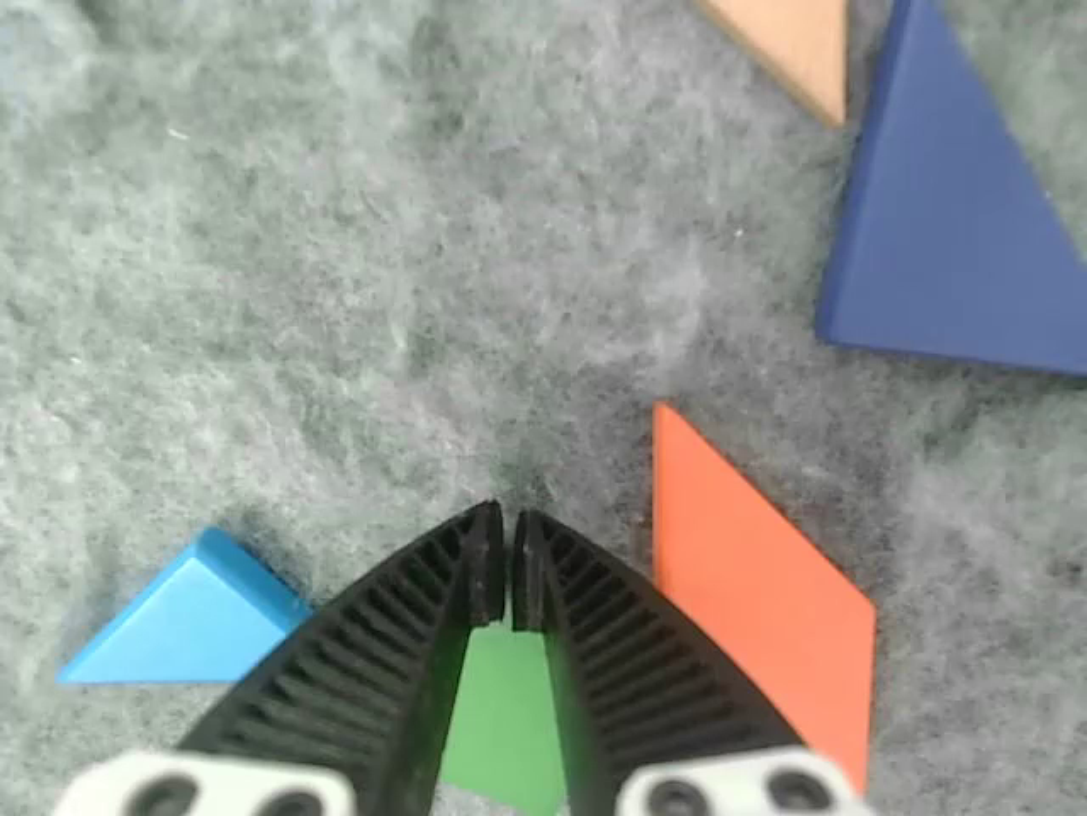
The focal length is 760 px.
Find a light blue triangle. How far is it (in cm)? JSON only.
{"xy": [179, 617], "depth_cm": 12.1}
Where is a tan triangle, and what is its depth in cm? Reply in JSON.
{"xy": [790, 41], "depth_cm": 10.0}
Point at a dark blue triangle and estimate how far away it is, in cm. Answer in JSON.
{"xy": [960, 238], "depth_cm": 10.8}
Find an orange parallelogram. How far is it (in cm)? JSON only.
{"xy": [756, 595], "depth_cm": 11.9}
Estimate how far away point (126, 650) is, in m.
0.122
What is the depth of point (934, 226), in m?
0.107
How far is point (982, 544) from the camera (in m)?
0.126
